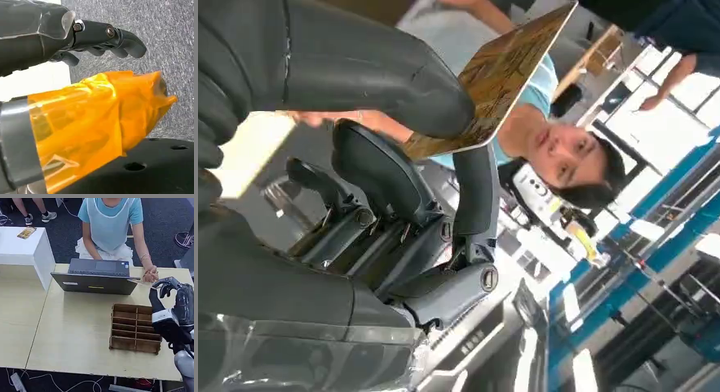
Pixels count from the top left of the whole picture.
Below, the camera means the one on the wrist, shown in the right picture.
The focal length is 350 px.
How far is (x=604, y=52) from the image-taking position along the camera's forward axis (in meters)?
2.44

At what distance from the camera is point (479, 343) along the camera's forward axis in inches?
298.90

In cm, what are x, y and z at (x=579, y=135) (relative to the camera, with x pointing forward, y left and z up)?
(75.9, -26.1, 13.0)

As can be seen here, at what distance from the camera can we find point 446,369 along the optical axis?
7.81 metres

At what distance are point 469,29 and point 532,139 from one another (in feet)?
1.04

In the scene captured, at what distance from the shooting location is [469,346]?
7.65 metres

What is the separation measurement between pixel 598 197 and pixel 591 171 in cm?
6.2

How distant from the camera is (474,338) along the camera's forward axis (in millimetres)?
7632

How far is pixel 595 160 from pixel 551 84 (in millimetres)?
235

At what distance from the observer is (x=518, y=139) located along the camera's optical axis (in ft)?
2.73

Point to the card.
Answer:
(500, 75)

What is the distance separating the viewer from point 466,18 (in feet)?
2.84

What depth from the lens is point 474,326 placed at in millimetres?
7640

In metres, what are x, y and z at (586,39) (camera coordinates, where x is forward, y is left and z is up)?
(2.470, -0.897, 1.110)
